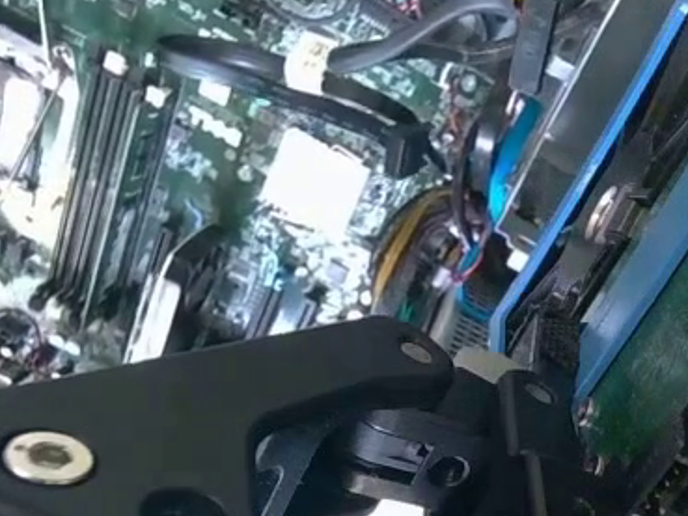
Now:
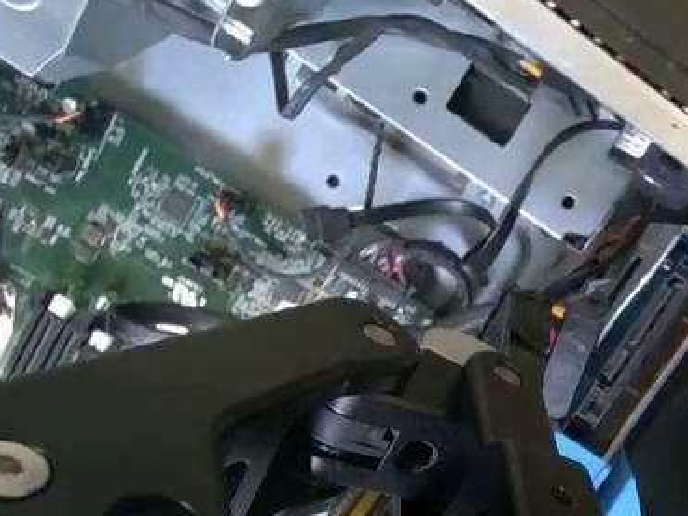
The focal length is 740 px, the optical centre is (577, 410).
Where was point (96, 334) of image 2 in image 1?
[150, 90]
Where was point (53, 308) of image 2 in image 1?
[108, 65]
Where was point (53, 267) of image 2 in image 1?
[99, 25]
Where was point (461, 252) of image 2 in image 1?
out of view
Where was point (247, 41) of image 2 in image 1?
out of view
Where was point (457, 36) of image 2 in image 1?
out of view
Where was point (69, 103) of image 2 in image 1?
out of view
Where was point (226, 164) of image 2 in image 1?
out of view
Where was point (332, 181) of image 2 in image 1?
out of view
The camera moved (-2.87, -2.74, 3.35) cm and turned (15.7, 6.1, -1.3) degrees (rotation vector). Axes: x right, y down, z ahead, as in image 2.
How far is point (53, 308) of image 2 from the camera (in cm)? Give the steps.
In image 1: (108, 65)
Lens distortion: too large to triangulate
Depth: about 31.3 cm
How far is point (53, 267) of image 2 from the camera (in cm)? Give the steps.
In image 1: (99, 25)
Lens distortion: too large to triangulate
Depth: about 32.5 cm
